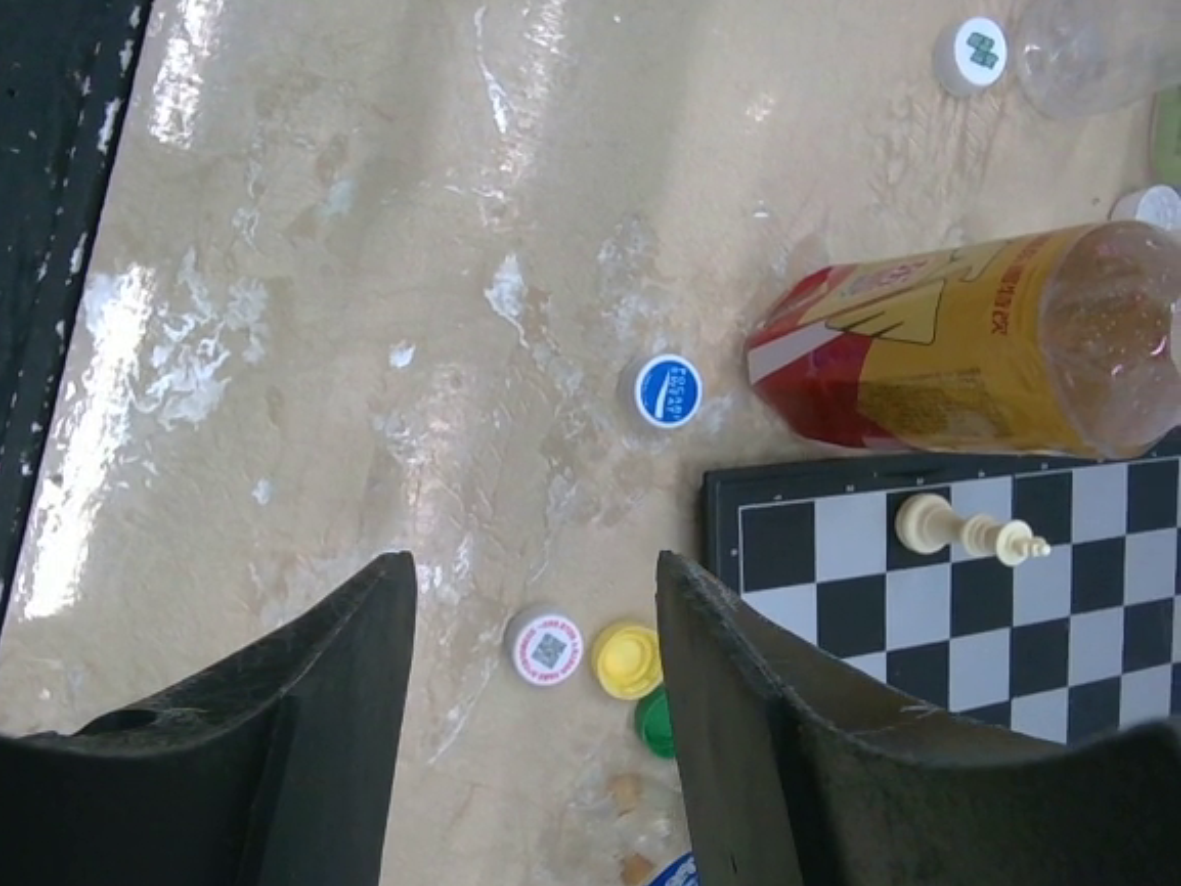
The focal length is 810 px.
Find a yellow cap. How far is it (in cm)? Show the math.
Pixel: (629, 668)
Edge pixels: (627, 621), (627, 698)
Size in pixels = 698 - 621 = 77 px
Real size ≈ 3.3 cm
Distance from the camera = focal length · real size / size in pixels = 810 · 3.3 / 77 = 34.7 cm
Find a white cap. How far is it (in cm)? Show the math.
Pixel: (969, 48)
Edge pixels: (936, 69), (1005, 44)
Size in pixels = √((1005 - 936)² + (69 - 44)²) = 73 px
Real size ≈ 3.3 cm
Distance from the camera = focal length · real size / size in pixels = 810 · 3.3 / 73 = 36.6 cm
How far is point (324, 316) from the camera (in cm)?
28.9
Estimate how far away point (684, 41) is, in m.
0.319
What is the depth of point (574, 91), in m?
0.308
